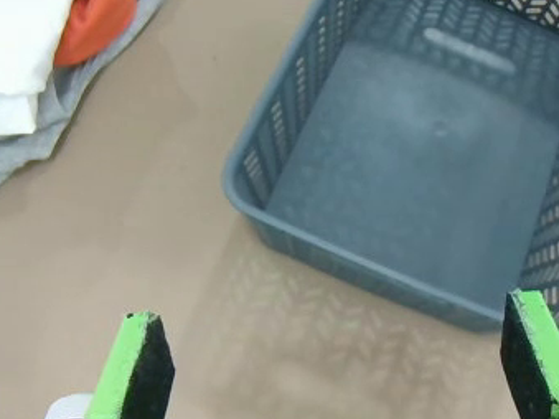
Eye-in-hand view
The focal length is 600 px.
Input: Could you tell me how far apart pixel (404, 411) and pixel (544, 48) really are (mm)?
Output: About 331 mm.
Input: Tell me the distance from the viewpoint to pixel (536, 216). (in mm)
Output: 441 mm from the camera.
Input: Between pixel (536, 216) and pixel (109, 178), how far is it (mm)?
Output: 337 mm or so.
